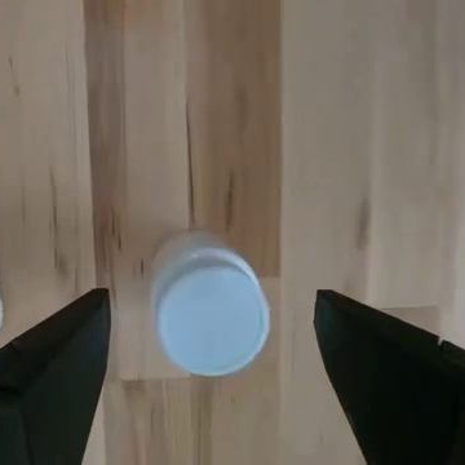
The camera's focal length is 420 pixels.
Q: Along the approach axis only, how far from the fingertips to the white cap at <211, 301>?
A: 14mm
